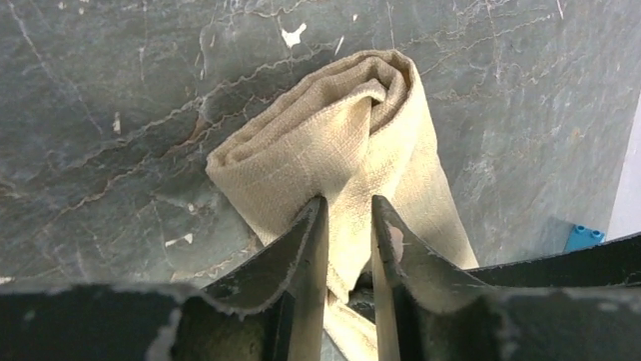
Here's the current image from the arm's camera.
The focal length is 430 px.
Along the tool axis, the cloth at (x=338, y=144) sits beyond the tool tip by 1 centimeter.
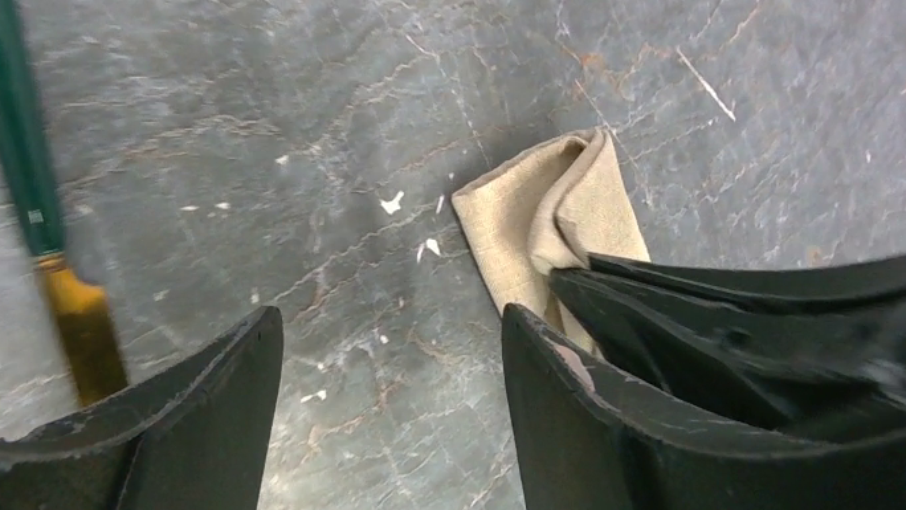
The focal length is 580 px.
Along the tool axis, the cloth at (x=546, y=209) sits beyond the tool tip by 6 centimeters.
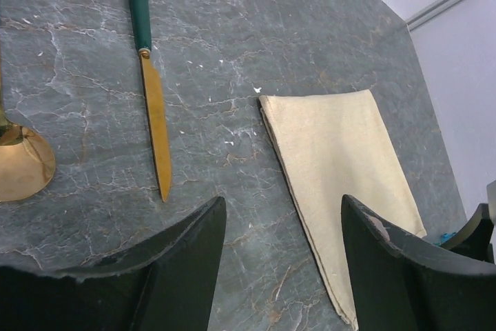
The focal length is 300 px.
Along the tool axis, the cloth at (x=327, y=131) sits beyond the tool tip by 20 centimeters.
